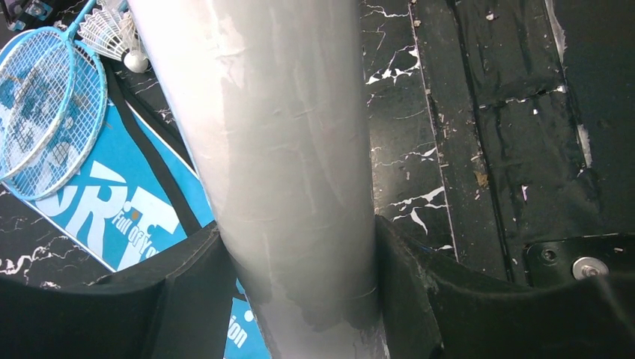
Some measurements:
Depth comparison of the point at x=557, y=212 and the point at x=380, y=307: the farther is the point at x=557, y=212.
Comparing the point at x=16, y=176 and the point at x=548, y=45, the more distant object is the point at x=16, y=176.
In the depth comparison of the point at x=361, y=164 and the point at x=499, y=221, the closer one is the point at x=361, y=164.
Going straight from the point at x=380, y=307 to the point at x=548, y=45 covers 258 mm.
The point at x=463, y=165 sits 271 mm from the camera.
